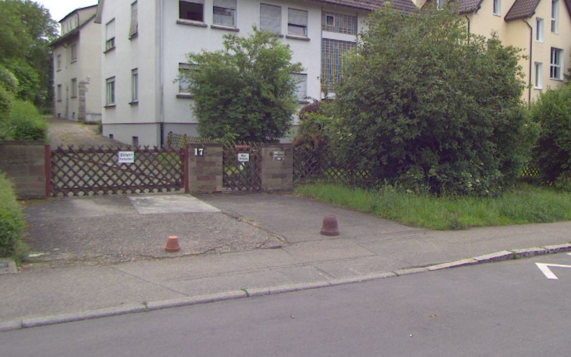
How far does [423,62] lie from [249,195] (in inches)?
209

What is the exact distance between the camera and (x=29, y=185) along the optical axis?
706 centimetres

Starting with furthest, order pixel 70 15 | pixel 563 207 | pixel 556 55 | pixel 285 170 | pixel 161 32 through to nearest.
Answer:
pixel 70 15 > pixel 556 55 > pixel 161 32 > pixel 285 170 > pixel 563 207

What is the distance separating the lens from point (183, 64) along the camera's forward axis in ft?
67.7

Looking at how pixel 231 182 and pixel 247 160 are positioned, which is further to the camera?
pixel 247 160

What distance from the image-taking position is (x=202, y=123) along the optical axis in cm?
1250

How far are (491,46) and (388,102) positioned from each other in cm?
279

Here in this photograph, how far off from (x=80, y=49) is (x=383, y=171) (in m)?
39.1

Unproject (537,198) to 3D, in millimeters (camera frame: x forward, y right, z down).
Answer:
(9403, 4783, 358)

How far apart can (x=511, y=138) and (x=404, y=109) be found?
4.04 metres

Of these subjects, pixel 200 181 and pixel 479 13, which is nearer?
pixel 200 181

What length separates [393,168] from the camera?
1001 centimetres

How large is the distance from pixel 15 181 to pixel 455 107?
8763mm

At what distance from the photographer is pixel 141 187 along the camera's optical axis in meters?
7.56

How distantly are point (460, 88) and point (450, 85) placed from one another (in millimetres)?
244

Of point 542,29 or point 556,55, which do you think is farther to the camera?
point 556,55

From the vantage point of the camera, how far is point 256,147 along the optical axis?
13.3m

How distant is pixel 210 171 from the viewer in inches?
388

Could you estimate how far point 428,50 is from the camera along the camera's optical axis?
10582 mm

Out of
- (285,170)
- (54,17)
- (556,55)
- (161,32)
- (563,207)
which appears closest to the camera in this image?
(563,207)

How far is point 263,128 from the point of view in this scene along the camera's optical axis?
1314cm

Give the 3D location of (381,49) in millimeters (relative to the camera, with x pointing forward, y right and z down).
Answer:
(11000, 2111, -2729)

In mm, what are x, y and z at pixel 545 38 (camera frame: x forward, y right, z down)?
(32617, 17392, -8967)
